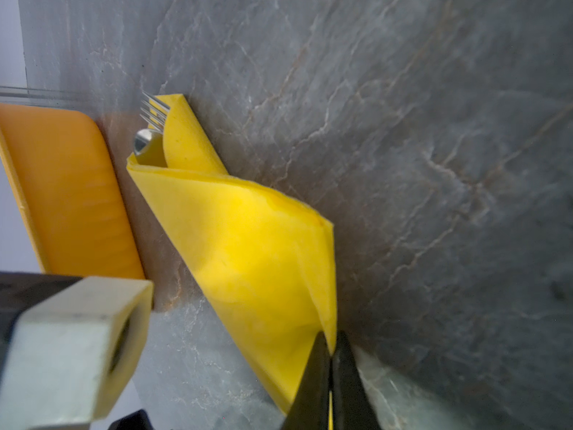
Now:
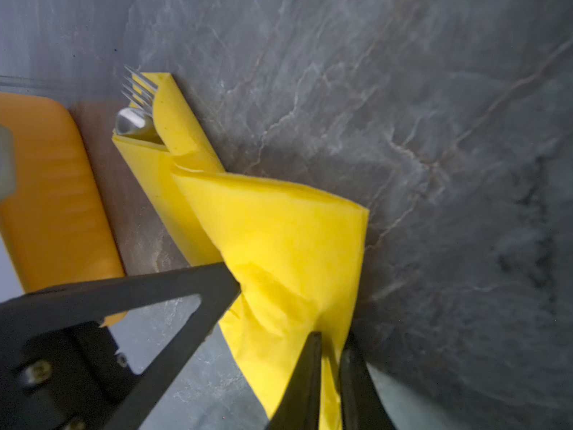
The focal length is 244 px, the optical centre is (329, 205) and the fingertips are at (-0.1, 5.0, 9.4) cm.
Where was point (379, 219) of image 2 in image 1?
[415, 238]
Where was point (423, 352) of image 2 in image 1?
[461, 378]
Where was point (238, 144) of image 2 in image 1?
[265, 159]
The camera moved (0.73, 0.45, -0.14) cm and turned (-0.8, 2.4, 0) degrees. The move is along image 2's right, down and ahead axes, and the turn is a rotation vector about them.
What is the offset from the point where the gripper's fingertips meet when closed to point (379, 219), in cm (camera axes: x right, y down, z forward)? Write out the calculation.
Same point in image 1: (415, 238)
Lens distortion: small
With the camera's turn undone = (415, 238) rotated by (0.8, -2.4, 0) degrees = (404, 234)
Parallax in x = 404 - 379 = 25 px
Pixels from centre = 404 - 329 = 75 px
Depth = (focal length * move right - pixels from centre * move ahead) / parallax = (244 * 0.73 - 75 * (-0.14)) / 25 = (178.12 - (-10.5)) / 25 = 188.62 / 25 = 7.5 cm
Right of the camera = (x - centre x) * depth / focal length = (379 - 329) * 7.5 / 244 = 1.5 cm
Down from the camera = (y - centre y) * depth / focal length = (219 - 205) * 7.5 / 244 = 0.4 cm
Offset = (right, down, depth) - fingertips = (1.5, 0.4, 7.5) - (-0.1, 5.0, 9.4) = (1.6, -4.6, -1.9) cm
Is that point where the fingertips would close? no
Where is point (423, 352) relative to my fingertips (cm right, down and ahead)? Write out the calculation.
Same point in image 1: (461, 378)
Lens distortion: small
With the camera's turn undone = (461, 378) rotated by (0.8, -2.4, 0) degrees = (447, 369)
Parallax in x = 447 - 423 = 24 px
Pixels from centre = 447 - 329 = 118 px
Depth = (focal length * move right - pixels from centre * move ahead) / parallax = (244 * 0.73 - 118 * (-0.14)) / 24 = (178.12 - (-16.52)) / 24 = 194.64 / 24 = 8.1 cm
Right of the camera ≈ 3.1 cm
Down from the camera ≈ 4.6 cm
Offset = (right, down, depth) - fingertips = (3.1, 4.6, 8.1) - (-0.1, 5.0, 9.4) = (3.2, -0.4, -1.3) cm
Is that point where the fingertips would close? maybe
